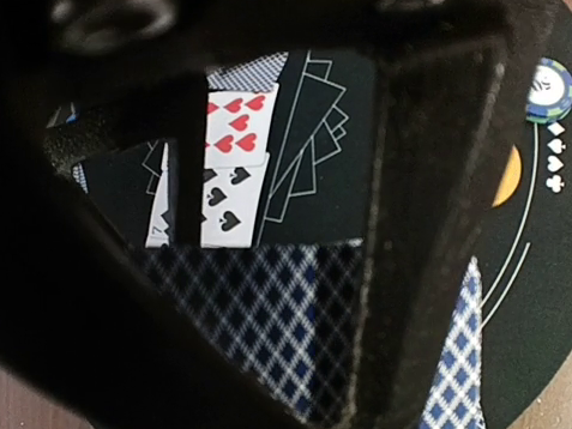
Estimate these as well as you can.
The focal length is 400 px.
<question>What is the distance between the camera and the surface at 547,215?
1: 173 mm
2: 369 mm</question>
<answer>1</answer>
<question>Estimate the extra distance from the camera to the surface at 542,265 compared with the surface at 134,113.
1: 42 mm
2: 88 mm</question>
<answer>1</answer>
<question>the depth at the surface at 516,384?
1: 158 mm
2: 107 mm</question>
<answer>1</answer>
<question>Now determine: the surface at 239,107 or the surface at 443,7, which is farther from the camera?
1: the surface at 443,7
2: the surface at 239,107</question>
<answer>2</answer>
<question>Give me the range from the camera to the surface at 145,158.
1: 436 mm
2: 139 mm
3: 298 mm
4: 204 mm</question>
<answer>3</answer>
